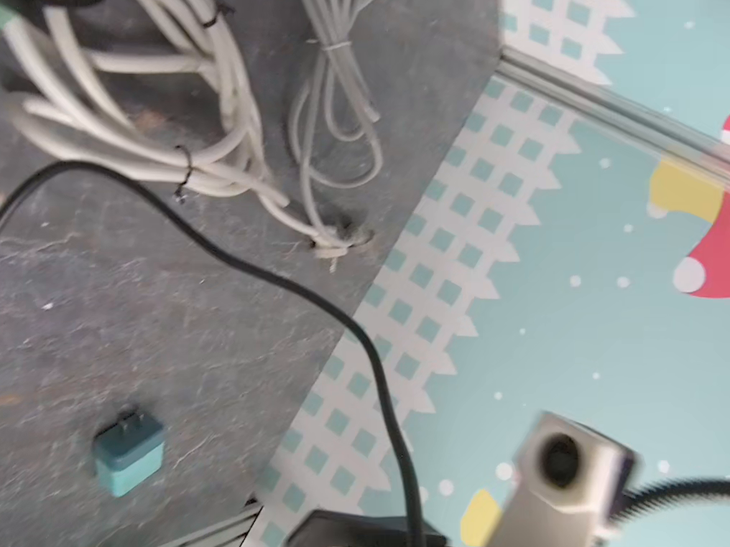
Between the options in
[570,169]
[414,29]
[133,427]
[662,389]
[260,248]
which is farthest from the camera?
[570,169]

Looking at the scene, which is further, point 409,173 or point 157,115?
point 409,173

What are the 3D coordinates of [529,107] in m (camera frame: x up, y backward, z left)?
(0.241, -0.754, -0.262)

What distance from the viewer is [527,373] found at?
0.649m

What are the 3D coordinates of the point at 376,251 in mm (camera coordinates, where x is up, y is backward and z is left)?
(25, -650, -20)

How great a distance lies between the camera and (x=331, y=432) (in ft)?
2.325

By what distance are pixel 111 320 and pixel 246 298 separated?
0.424ft

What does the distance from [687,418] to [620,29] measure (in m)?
0.474

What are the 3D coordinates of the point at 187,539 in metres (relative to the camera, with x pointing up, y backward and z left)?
(-0.288, -0.555, 0.201)

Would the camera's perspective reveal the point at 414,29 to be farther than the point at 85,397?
Yes

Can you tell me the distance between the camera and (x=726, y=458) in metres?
0.548

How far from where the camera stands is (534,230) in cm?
70.0

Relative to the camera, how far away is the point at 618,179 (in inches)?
26.97

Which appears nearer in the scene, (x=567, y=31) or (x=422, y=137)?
(x=422, y=137)

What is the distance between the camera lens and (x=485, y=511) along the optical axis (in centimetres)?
61.7

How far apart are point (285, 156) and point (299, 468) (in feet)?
1.552

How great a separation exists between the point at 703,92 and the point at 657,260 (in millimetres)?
204

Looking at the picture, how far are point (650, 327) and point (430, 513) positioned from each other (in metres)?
0.388

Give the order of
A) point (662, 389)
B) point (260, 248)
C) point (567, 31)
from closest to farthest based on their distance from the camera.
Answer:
point (260, 248) → point (662, 389) → point (567, 31)

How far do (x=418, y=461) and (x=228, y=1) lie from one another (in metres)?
0.557

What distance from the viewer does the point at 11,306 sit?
26.9cm

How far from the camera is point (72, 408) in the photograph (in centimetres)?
33.2

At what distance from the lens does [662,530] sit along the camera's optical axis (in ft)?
1.790
